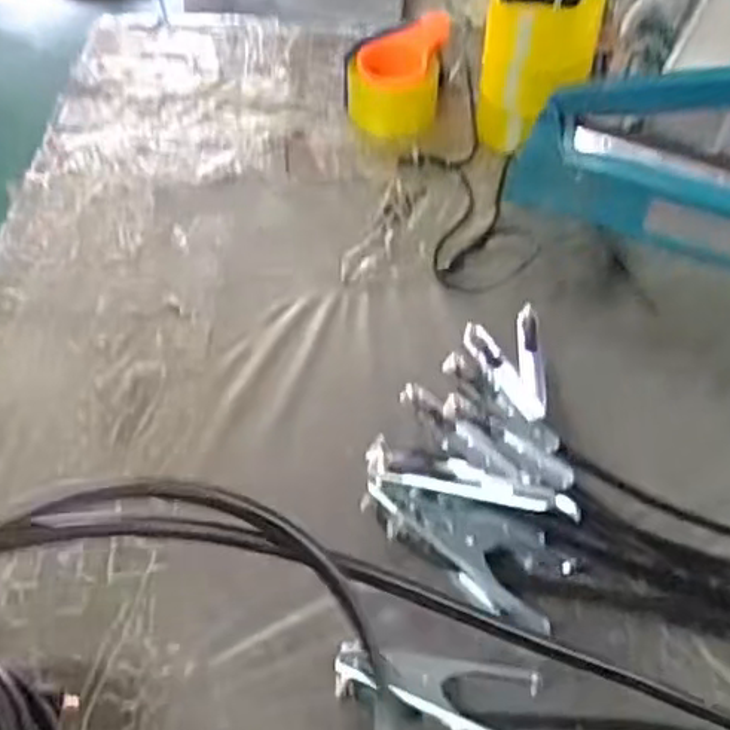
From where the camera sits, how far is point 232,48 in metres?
1.121

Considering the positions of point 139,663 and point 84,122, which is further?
point 84,122

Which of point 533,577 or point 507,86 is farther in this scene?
point 507,86

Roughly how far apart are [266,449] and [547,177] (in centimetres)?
41.1

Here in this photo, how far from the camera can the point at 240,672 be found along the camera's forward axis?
601 mm

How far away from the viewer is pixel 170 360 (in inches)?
31.01

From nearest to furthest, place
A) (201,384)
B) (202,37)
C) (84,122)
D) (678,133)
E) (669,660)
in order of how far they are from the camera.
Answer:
1. (669,660)
2. (201,384)
3. (678,133)
4. (84,122)
5. (202,37)

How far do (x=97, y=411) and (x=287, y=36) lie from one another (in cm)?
60.6

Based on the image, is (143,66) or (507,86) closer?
(507,86)

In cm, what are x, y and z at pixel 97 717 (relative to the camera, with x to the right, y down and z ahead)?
(-17.7, 23.3, 58.4)

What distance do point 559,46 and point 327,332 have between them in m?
0.373

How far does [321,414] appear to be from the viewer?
2.467 ft

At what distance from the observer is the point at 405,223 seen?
2.983 feet

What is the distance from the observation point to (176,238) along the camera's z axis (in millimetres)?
895

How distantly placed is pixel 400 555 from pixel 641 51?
0.656 metres

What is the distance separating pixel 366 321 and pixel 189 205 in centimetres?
24.2

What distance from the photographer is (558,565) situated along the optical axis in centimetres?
64.9

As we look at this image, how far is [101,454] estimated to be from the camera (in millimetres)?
731

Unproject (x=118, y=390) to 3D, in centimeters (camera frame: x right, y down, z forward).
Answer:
(-21.3, 2.2, 77.0)

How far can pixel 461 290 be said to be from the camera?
0.843 m

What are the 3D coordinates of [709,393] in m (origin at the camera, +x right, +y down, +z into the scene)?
(0.304, 0.025, 0.774)

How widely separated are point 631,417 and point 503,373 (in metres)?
0.118

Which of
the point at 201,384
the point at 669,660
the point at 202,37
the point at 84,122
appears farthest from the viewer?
the point at 202,37
